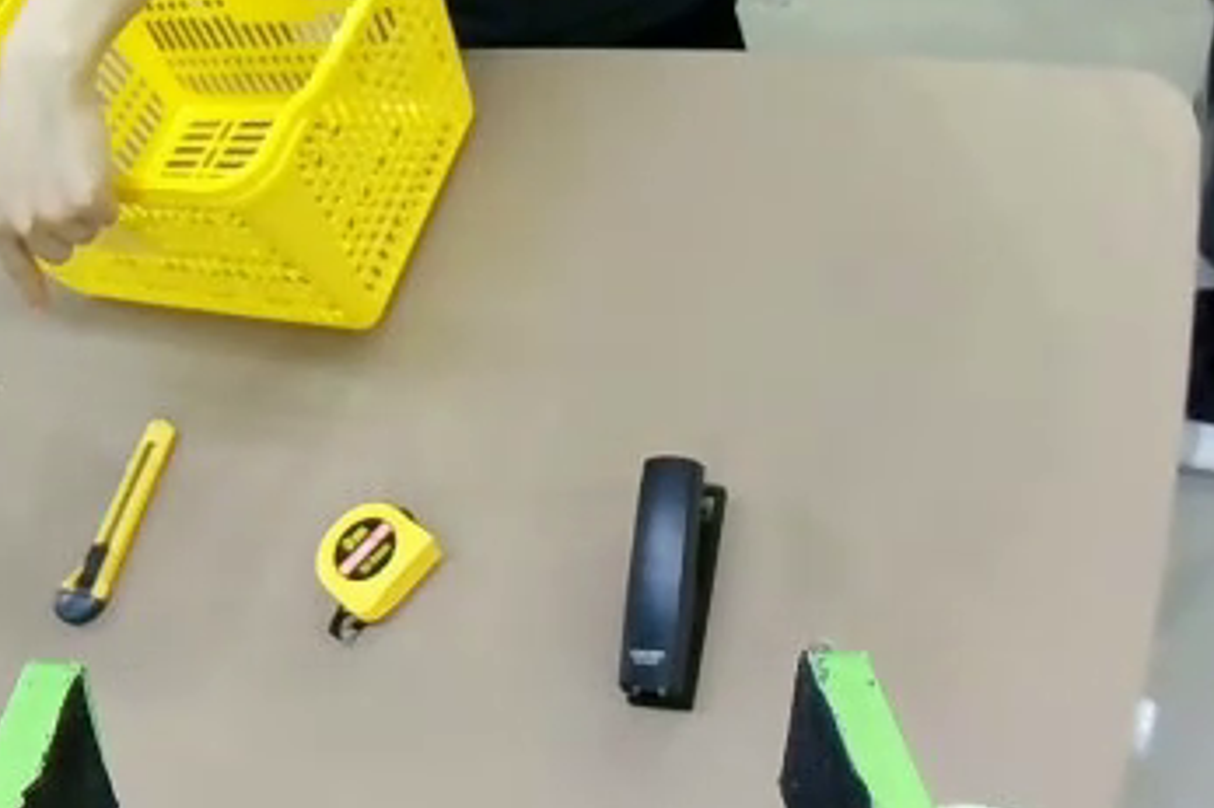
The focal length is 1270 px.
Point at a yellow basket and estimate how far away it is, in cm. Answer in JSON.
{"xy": [225, 103], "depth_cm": 99.3}
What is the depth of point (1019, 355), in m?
0.61
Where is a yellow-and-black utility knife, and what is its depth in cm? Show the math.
Pixel: (117, 522)
Edge pixels: (71, 622), (174, 427)
Apparent span = √((174 - 71)² + (622 - 427)²) = 221 px
Actual span ≈ 14.2 cm
Distance = focal length × actual span / apparent span = 1270 × 14.2 / 221 = 81.6 cm
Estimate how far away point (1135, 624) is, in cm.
50.9
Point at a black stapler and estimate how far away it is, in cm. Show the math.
Pixel: (669, 578)
Edge pixels: (651, 708), (687, 459)
Apparent span = √((687 - 651)² + (708 - 459)²) = 252 px
Actual span ≈ 12.0 cm
Distance = focal length × actual span / apparent span = 1270 × 12.0 / 252 = 60.5 cm
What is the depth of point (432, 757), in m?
0.62
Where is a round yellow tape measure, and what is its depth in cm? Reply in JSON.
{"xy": [376, 554], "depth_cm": 67.7}
